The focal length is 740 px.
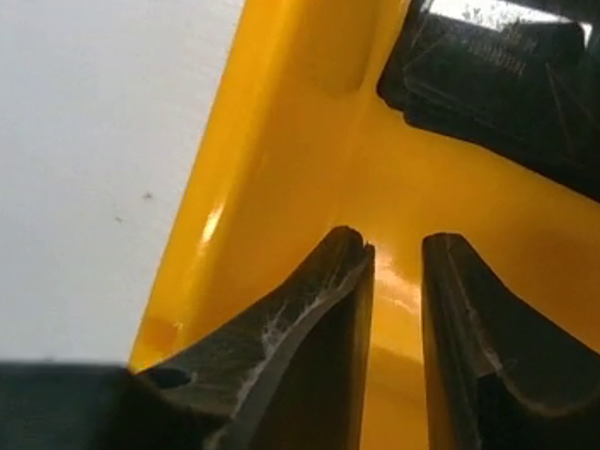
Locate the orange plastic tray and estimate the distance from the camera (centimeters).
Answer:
(253,91), 12.5 centimeters

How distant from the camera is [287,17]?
4.73 inches

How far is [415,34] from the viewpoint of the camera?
0.179m

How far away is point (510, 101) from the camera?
0.177m

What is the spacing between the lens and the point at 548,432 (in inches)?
1.78

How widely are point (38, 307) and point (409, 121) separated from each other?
0.130 metres

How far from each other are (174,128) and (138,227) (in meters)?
0.032

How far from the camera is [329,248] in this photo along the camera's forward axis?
12.7 cm

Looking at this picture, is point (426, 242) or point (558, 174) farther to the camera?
point (558, 174)

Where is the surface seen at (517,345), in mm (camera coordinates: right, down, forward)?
(25, 14, 83)

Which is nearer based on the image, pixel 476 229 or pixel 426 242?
pixel 426 242

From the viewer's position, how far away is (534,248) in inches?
7.47

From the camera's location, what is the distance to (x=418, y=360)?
0.205m

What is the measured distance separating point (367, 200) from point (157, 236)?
0.064 m

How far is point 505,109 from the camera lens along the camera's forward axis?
17.8 centimetres

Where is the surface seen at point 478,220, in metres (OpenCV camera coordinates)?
(0.048, -0.001, 0.193)

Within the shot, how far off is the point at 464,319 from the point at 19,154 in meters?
0.177

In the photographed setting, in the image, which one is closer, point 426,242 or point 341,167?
point 426,242
